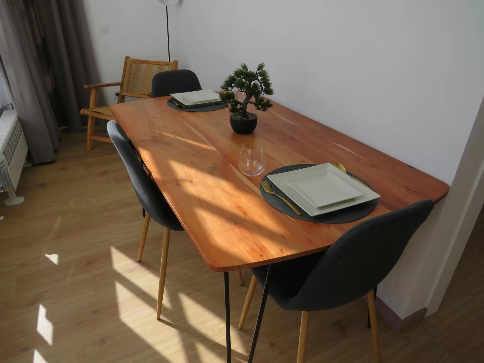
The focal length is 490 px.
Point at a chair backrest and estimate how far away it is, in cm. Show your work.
Position in the image: (360, 258)
Endpoints: (297, 309), (431, 201)
Size in pixels = sqrt((431 - 297)**2 + (309 - 201)**2) = 172 px
Real size ~ 46.9 cm
Distance from the camera = focal length * real size / size in pixels = 490 * 46.9 / 172 = 133.6 cm
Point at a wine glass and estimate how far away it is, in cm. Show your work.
Position in the image: (252, 159)
Endpoints: (251, 142), (252, 176)
Size in pixels = sqrt((252 - 251)**2 + (176 - 142)**2) = 34 px
Real size ~ 11.4 cm
Distance from the camera = focal length * real size / size in pixels = 490 * 11.4 / 34 = 164.3 cm
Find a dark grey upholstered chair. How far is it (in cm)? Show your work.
Position in the image: (146, 201)
Endpoints: (114, 121), (159, 316)
Size in pixels = sqrt((159 - 114)**2 + (316 - 121)**2) = 200 px
Real size ~ 69.9 cm
Distance from the camera = focal length * real size / size in pixels = 490 * 69.9 / 200 = 171.3 cm
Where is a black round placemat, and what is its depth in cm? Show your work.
Position in the image: (321, 218)
Endpoints: (259, 187), (369, 213)
Size in pixels = sqrt((369 - 259)**2 + (213 - 187)**2) = 113 px
Real size ~ 33.7 cm
Distance from the camera = focal length * real size / size in pixels = 490 * 33.7 / 113 = 146.1 cm
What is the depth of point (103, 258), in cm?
226.1
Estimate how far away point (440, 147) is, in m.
1.614
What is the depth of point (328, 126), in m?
2.103
